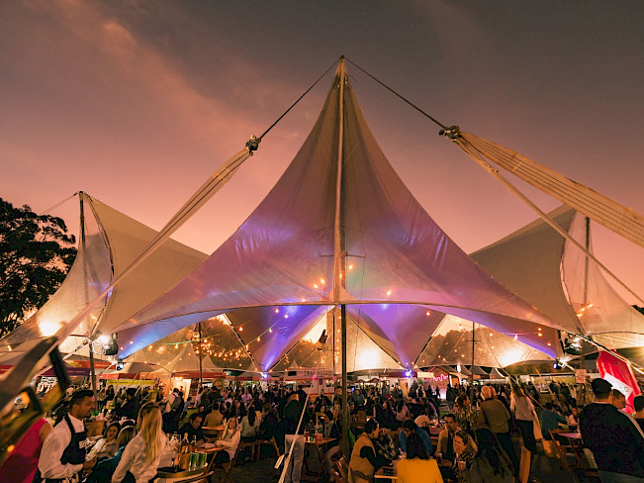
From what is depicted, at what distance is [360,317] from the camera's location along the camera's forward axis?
11.8 meters

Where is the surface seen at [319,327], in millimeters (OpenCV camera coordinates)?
(-84, 3568, 14391)

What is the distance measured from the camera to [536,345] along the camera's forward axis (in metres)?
9.74

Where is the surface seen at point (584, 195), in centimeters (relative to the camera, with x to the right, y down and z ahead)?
(249, -43, 319)

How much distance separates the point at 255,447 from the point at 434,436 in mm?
4740

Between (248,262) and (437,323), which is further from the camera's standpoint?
(437,323)

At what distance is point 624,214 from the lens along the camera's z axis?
2.87 metres

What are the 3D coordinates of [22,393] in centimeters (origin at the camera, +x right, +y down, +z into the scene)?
(-127, 65, 152)

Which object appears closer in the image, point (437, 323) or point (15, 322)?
point (437, 323)

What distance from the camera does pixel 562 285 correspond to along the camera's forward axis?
27.8 feet

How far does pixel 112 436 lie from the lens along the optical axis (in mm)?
6934

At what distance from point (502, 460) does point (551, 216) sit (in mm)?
9012

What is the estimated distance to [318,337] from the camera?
16.1 m

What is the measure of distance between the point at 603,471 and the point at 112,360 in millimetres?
17140

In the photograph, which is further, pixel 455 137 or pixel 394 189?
pixel 394 189

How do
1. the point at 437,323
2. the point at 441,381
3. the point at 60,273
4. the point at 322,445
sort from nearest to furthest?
the point at 322,445, the point at 437,323, the point at 60,273, the point at 441,381

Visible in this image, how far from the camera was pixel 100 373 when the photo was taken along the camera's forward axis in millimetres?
17343

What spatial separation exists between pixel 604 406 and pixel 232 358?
12.5 m

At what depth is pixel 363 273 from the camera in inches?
216

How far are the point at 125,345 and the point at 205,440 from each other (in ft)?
10.2

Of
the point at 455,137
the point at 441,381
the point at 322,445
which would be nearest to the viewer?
the point at 455,137

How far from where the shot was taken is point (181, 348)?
15859 millimetres

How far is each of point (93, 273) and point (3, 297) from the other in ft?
66.3
